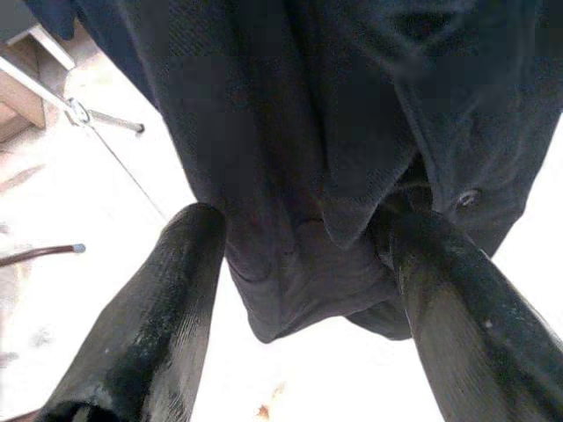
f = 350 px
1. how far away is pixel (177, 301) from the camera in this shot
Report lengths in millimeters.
approx. 61 millimetres
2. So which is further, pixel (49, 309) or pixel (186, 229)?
pixel (49, 309)
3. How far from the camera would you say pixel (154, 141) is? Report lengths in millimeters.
approx. 1027 millimetres
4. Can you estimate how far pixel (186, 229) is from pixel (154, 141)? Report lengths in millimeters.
approx. 1033 millimetres
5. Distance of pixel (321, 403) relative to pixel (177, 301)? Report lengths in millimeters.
approx. 692 millimetres
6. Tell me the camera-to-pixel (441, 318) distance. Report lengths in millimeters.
approx. 69 millimetres
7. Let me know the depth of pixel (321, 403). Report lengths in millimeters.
approx. 656 millimetres
